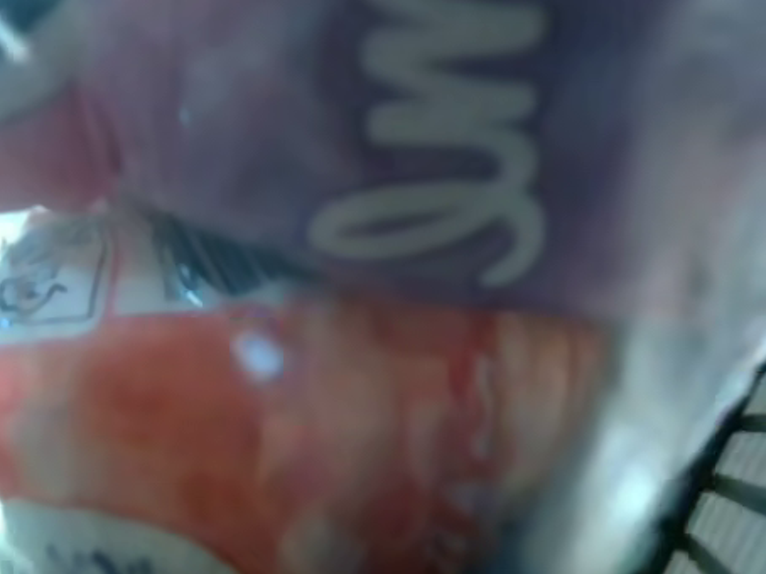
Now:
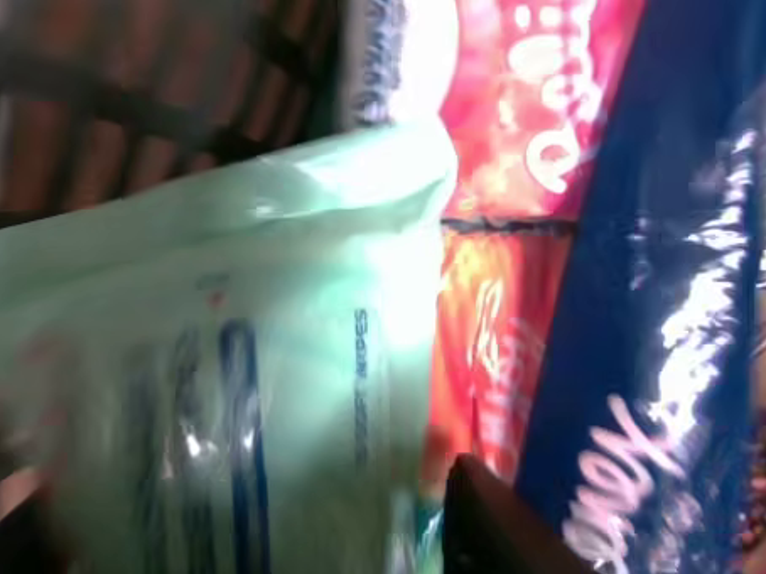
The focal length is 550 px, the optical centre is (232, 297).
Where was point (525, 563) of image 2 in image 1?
on the gripper
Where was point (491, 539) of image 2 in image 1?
on the gripper
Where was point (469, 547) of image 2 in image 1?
on the gripper
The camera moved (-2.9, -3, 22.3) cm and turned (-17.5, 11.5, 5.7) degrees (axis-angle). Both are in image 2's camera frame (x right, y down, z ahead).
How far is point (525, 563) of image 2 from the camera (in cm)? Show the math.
Same point in image 1: it moves with the camera, so can't triangulate
Depth by eye ≈ 5.7 cm
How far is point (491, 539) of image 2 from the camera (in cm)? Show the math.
Same point in image 1: it moves with the camera, so can't triangulate
Depth by eye ≈ 6.4 cm
